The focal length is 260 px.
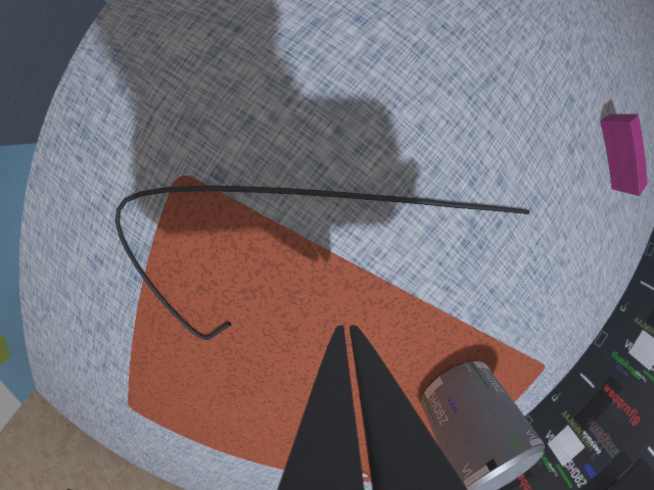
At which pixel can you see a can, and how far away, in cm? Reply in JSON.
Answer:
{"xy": [479, 427], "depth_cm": 13.4}

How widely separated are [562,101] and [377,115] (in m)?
0.173

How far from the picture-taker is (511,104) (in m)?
0.136

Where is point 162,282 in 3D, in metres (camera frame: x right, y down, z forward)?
(-0.115, 0.026, 0.160)

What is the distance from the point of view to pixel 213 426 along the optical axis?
21.1 centimetres

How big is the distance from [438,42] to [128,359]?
1.162 ft

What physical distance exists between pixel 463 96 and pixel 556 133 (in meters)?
0.098

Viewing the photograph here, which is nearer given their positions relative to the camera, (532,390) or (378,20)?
(378,20)

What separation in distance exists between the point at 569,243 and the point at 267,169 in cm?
26.6

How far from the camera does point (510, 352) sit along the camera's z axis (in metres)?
0.205

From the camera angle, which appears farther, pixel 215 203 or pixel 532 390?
pixel 532 390

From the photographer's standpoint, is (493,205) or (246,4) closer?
(246,4)

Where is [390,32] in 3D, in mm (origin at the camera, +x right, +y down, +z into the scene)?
(39, -129, 120)

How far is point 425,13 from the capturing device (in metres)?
0.116

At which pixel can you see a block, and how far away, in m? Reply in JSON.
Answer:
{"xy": [611, 161], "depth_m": 0.145}

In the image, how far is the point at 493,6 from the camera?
4.34 inches

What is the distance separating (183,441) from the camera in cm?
22.4

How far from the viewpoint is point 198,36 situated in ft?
0.371

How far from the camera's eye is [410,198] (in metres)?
0.150
